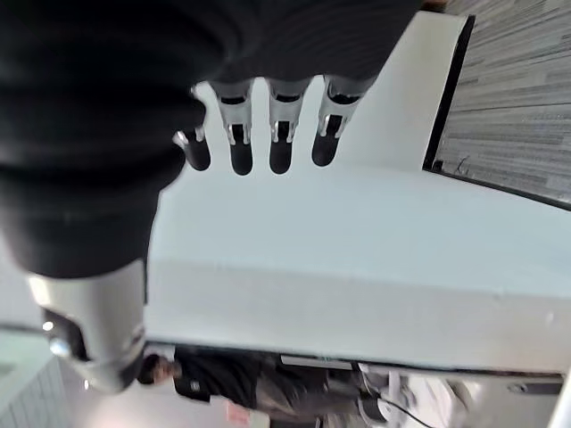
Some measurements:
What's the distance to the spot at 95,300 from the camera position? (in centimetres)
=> 11.6
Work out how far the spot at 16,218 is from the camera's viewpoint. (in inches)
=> 3.3
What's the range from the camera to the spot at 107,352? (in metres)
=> 0.141
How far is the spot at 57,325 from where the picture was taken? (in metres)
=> 0.121
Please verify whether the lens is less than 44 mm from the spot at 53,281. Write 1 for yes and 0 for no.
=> 0
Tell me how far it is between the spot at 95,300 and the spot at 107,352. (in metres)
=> 0.043
